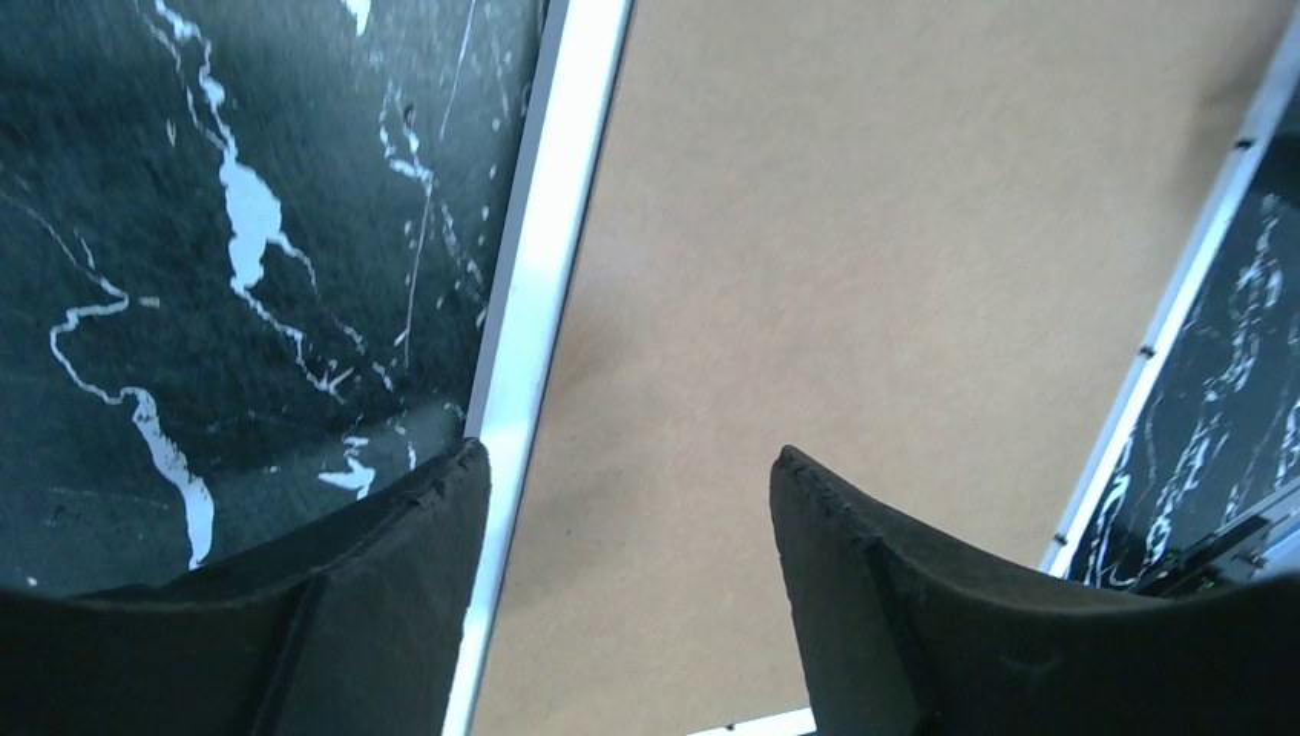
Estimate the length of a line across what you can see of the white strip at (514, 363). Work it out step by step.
Real size: about 1.8 cm
Edge pixels: (480, 356), (548, 370)
Size in pixels = sqrt((548 - 480)^2 + (370 - 356)^2) = 69 px
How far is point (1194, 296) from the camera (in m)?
0.348
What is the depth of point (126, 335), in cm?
14.4
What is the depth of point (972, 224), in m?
0.235
